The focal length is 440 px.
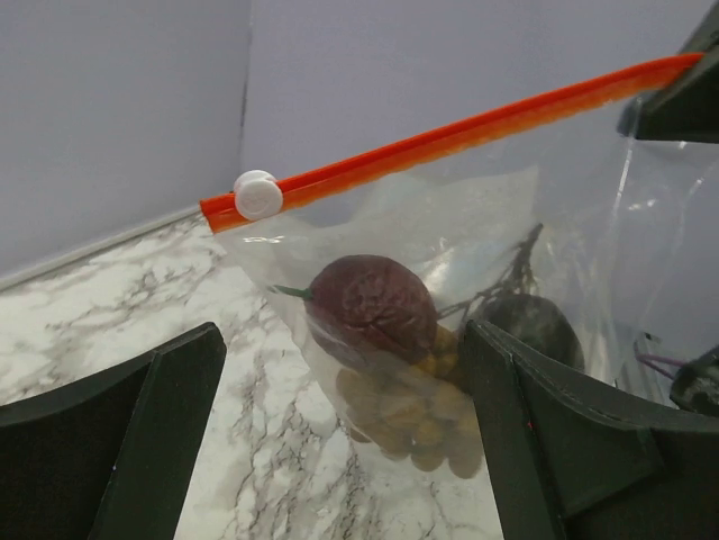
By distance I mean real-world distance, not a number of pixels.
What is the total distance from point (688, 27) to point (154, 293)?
77.2 cm

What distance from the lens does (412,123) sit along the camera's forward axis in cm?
74.8

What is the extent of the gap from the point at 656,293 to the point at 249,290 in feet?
2.078

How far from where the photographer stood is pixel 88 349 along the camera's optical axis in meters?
0.449

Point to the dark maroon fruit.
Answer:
[371,307]

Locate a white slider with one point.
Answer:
(257, 196)

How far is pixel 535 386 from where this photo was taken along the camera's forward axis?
0.299ft

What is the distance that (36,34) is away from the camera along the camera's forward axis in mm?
462

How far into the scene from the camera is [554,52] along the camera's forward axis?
0.634m

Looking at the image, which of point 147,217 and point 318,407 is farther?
point 147,217

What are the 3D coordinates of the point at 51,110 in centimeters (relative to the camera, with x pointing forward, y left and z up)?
(50.6, 36.3, 19.1)

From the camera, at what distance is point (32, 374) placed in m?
0.408

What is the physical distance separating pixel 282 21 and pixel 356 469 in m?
0.724

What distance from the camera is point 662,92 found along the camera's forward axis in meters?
0.195

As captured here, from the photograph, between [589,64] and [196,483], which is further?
[589,64]

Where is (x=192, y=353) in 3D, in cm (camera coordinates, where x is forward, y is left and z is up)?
(12.2, 4.8, -2.2)

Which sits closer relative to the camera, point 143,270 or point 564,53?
point 143,270

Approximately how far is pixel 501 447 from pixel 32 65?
594mm

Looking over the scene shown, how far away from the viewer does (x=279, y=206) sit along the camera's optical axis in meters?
0.155
